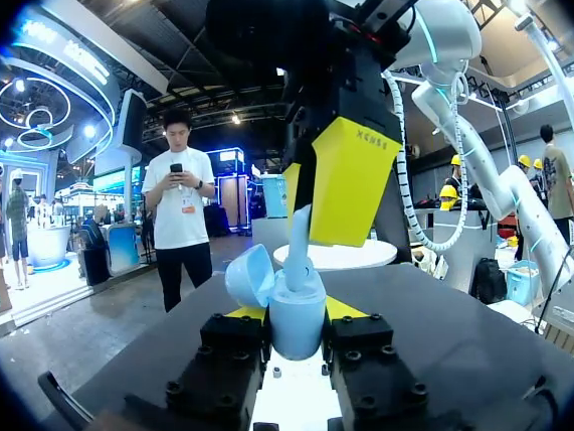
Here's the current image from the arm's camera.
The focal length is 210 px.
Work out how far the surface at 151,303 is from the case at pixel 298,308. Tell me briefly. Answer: Just about 7.7 feet.
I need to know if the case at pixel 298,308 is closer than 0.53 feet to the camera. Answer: Yes.
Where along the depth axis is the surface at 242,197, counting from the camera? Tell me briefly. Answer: It's about 17.5 feet away.
